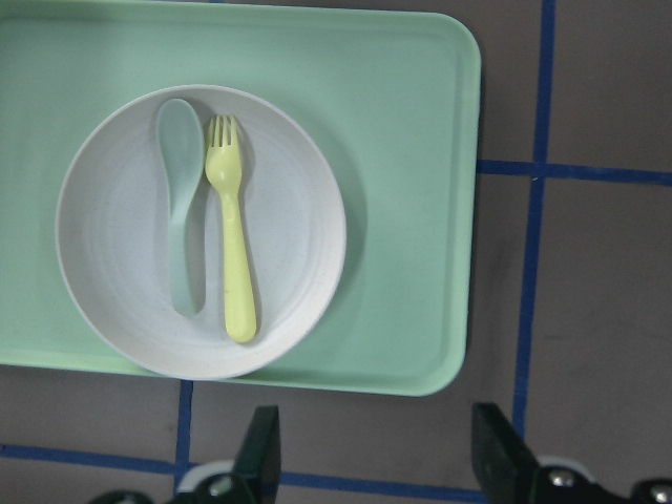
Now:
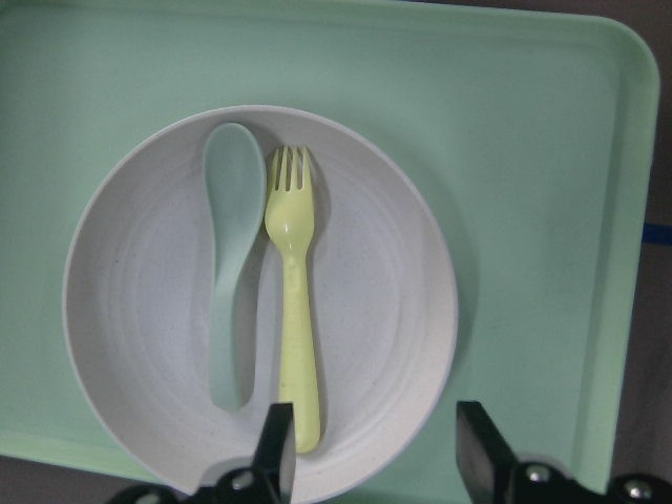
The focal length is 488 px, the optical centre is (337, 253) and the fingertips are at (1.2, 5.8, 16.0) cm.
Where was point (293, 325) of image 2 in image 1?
[231, 246]
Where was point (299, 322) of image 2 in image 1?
[236, 244]
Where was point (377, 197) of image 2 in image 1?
[287, 150]
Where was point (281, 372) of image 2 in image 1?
[225, 282]
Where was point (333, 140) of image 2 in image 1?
[251, 108]
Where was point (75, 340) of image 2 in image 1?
[66, 267]
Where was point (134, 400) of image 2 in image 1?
[115, 312]
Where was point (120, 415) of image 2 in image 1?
[105, 323]
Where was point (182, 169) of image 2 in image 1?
[141, 136]
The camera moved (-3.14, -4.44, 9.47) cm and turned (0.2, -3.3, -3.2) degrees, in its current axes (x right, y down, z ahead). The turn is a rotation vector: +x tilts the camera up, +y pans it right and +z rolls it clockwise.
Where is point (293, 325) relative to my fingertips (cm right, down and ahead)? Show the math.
In image 1: (231, 246)
Lens distortion: small
With the camera's turn undone = (231, 246) rotated by (-0.2, 3.3, 3.2) degrees = (261, 243)
Parallax in y = 243 - 325 = -82 px
Pixels from centre = 243 - 253 = -10 px
Depth = (focal length * move down - pixels from centre * move ahead) / parallax = (488 * (-4.44) - (-10) * 9.47) / (-82) = (-2166.72 - (-94.7)) / (-82) = -2072.02 / (-82) = 25.3 cm
Right of the camera = (x - centre x) * depth / focal length = (293 - 337) * 25.3 / 488 = -2.3 cm
Down from the camera = (y - centre y) * depth / focal length = (325 - 253) * 25.3 / 488 = 3.7 cm
Offset = (right, down, depth) - fingertips = (-2.3, 3.7, 25.3) - (1.2, 5.8, 16.0) = (-3.5, -2.1, 9.3) cm
Between the fingers? no
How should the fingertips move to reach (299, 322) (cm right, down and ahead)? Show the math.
In image 1: (236, 244)
Lens distortion: small
With the camera's turn undone = (236, 244) rotated by (-0.2, 3.3, 3.2) degrees = (266, 241)
Parallax in y = 241 - 322 = -81 px
Pixels from centre = 241 - 253 = -12 px
Depth = (focal length * move down - pixels from centre * move ahead) / parallax = (488 * (-4.44) - (-12) * 9.47) / (-81) = (-2166.72 - (-113.64)) / (-81) = -2053.08 / (-81) = 25.3 cm
Right of the camera = (x - centre x) * depth / focal length = (299 - 337) * 25.3 / 488 = -2.0 cm
Down from the camera = (y - centre y) * depth / focal length = (322 - 253) * 25.3 / 488 = 3.6 cm
Offset = (right, down, depth) - fingertips = (-2.0, 3.6, 25.3) - (1.2, 5.8, 16.0) = (-3.2, -2.2, 9.3) cm
Between the fingers? no
